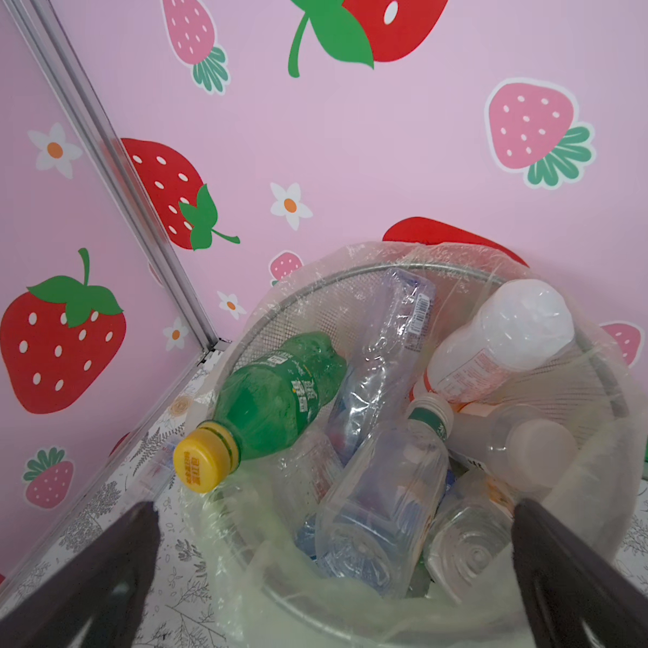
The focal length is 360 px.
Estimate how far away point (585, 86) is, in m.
0.276
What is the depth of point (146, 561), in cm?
8.9
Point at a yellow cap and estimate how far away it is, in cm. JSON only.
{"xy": [207, 457], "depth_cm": 19.1}
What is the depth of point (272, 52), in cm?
36.2
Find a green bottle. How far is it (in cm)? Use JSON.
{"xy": [275, 395], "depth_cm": 23.8}
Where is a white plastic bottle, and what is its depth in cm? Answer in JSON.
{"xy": [520, 329], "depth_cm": 23.9}
